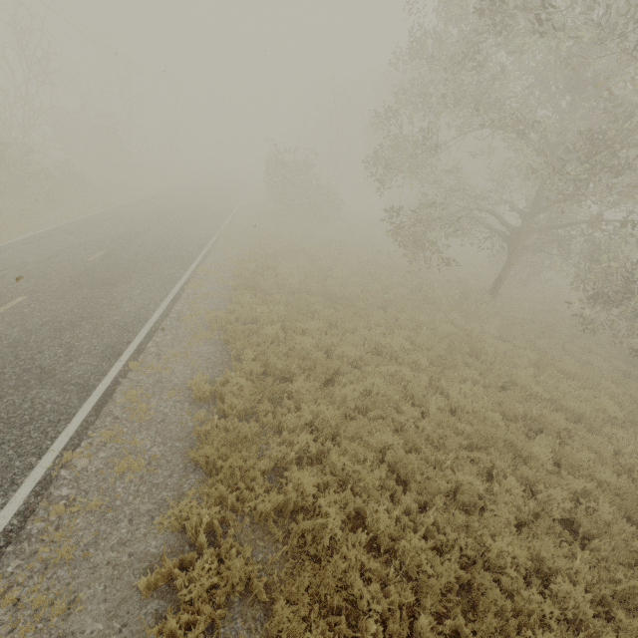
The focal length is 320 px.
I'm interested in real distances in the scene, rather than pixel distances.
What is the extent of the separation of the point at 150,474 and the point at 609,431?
10587 mm

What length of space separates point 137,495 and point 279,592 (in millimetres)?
2638

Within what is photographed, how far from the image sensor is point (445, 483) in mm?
5977

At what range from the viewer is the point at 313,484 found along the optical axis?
5.71m

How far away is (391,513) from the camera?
17.8ft

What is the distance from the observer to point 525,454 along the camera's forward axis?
6.84 m

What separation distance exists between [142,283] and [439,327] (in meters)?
11.0

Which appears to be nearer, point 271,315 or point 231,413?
point 231,413

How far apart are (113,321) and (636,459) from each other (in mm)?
13729

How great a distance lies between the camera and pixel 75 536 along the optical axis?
446 cm

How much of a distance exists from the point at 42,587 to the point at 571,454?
9437 millimetres

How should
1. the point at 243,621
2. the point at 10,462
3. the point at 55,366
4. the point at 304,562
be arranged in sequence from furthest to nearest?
1. the point at 55,366
2. the point at 10,462
3. the point at 304,562
4. the point at 243,621

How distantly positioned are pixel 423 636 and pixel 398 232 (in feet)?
44.4

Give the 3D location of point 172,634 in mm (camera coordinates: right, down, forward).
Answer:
(-1673, 3614, 3654)

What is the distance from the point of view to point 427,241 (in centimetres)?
1360

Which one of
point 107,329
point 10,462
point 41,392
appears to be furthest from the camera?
point 107,329

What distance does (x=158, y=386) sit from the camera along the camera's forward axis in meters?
7.32

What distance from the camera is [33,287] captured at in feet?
32.1

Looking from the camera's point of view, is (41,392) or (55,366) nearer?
(41,392)

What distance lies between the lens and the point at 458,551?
5.06 m

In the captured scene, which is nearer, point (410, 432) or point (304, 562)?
point (304, 562)
